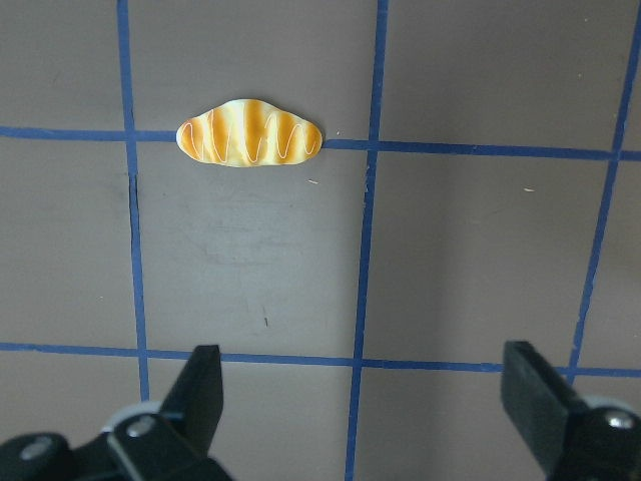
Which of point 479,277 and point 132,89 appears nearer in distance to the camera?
point 132,89

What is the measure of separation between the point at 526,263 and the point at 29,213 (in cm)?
52.2

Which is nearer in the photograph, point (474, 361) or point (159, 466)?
point (159, 466)

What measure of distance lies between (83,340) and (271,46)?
37.7 cm

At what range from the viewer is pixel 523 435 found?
129mm

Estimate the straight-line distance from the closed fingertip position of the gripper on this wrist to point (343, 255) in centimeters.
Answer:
33.5

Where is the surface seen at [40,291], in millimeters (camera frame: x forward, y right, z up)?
(508, -313, -57)

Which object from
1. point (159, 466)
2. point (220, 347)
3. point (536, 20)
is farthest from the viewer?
point (220, 347)

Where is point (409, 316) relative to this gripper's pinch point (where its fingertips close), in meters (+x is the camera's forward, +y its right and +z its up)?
(0.352, 0.076, -0.046)

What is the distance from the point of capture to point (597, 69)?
44.2cm

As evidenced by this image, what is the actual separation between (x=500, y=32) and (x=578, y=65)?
8.2 cm

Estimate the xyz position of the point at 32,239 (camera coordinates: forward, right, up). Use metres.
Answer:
(0.492, -0.312, -0.001)

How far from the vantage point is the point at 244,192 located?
1.566ft

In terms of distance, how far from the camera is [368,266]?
497mm

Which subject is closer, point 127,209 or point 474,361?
point 127,209

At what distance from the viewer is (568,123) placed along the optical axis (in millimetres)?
456

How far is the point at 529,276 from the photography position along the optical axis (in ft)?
1.633

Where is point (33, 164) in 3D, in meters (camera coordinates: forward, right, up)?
(0.472, -0.298, 0.075)

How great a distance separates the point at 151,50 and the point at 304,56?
0.145 metres

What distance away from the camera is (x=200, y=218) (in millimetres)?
485

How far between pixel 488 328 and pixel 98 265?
0.426 metres

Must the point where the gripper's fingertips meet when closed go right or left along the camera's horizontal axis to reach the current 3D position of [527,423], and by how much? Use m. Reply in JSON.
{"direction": "right", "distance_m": 0.042}

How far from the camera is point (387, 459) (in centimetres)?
56.0

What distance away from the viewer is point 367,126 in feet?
1.506

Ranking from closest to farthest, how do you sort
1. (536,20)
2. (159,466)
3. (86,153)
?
(159,466), (536,20), (86,153)

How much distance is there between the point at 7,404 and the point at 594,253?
68.1cm

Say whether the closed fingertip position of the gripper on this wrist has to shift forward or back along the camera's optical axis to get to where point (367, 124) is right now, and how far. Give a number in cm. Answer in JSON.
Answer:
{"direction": "forward", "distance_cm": 30.0}
